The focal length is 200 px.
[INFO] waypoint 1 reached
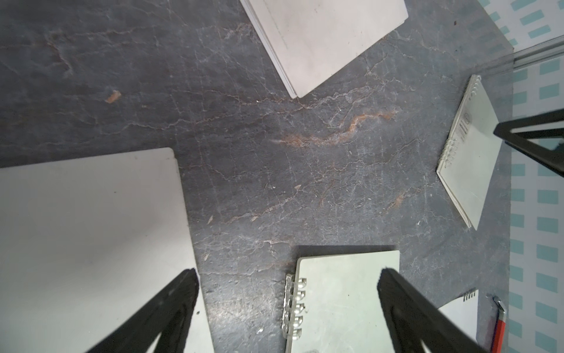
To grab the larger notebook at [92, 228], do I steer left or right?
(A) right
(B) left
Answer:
(B)
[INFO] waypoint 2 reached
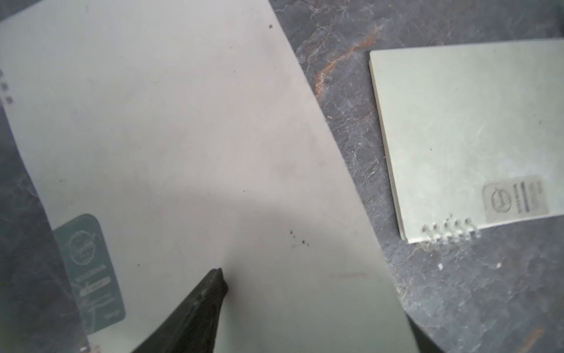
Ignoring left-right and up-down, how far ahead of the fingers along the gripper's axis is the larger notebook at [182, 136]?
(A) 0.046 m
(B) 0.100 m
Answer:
(A)
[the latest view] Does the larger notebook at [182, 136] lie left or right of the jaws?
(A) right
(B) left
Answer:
(B)
